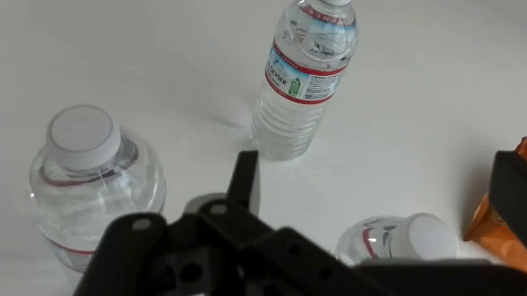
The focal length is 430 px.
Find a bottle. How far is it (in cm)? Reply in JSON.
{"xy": [315, 37], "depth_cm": 30.2}
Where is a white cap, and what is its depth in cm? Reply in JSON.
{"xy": [83, 134], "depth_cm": 17.5}
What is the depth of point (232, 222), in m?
0.109
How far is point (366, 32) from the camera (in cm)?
57.6
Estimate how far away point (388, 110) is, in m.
0.501
